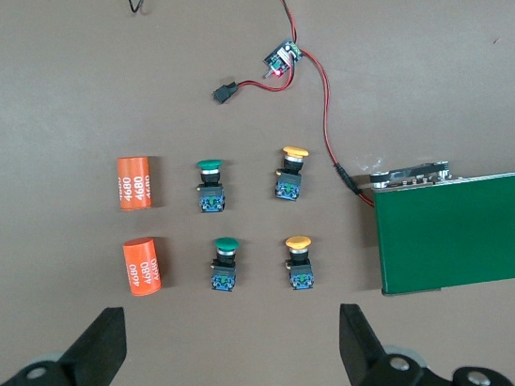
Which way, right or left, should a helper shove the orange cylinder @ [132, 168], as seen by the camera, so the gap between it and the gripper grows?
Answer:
left
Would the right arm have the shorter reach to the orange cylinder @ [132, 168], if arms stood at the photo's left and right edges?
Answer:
no
